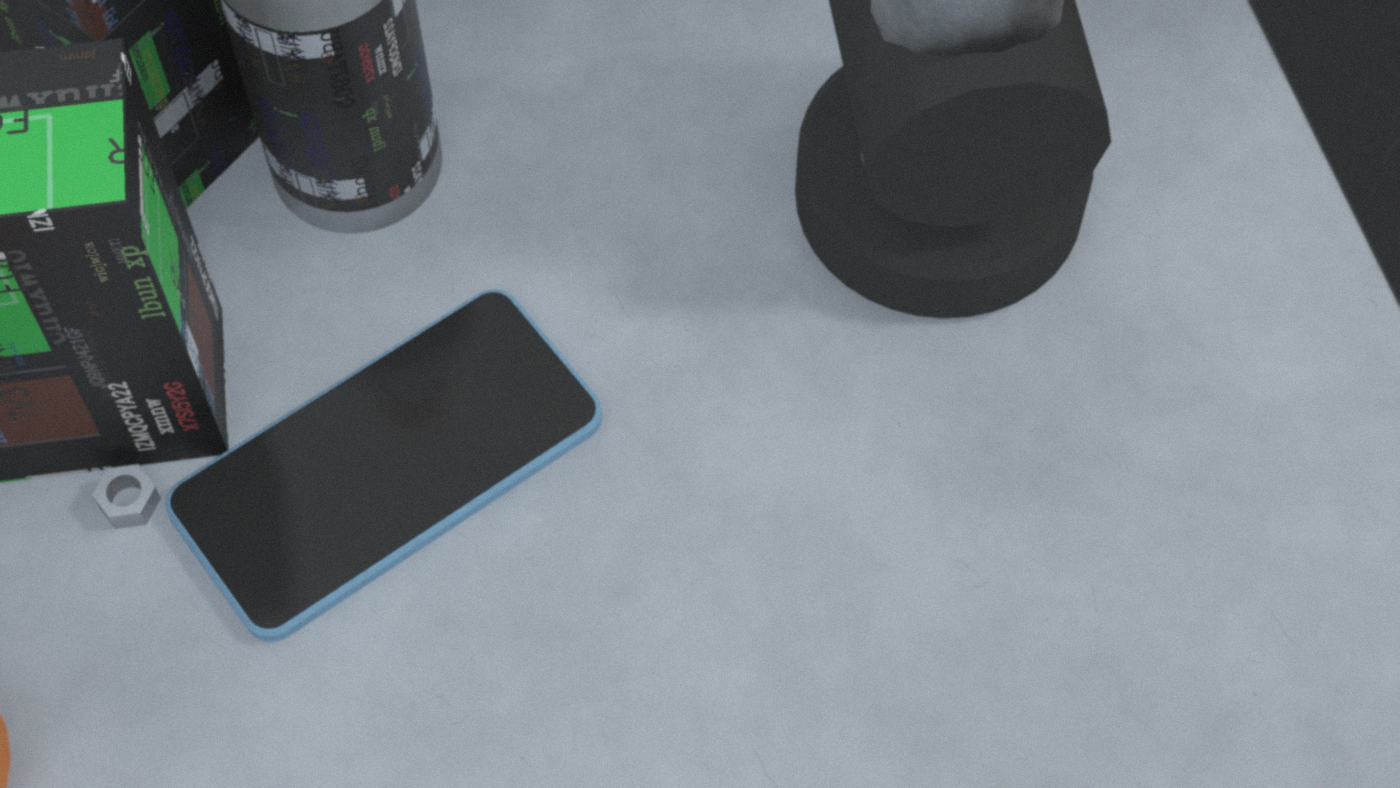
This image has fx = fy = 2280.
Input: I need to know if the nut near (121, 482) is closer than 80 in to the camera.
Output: yep
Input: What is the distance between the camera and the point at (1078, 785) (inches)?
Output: approx. 30.1 in
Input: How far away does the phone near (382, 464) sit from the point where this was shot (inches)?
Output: approx. 32.0 in
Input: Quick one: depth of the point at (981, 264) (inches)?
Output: approx. 32.4 in
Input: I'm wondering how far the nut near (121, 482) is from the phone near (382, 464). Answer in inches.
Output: approx. 3.7 in
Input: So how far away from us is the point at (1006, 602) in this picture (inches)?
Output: approx. 31.4 in
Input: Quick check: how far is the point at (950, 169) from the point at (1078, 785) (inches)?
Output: approx. 8.3 in
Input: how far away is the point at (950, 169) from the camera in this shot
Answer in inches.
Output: approx. 30.5 in
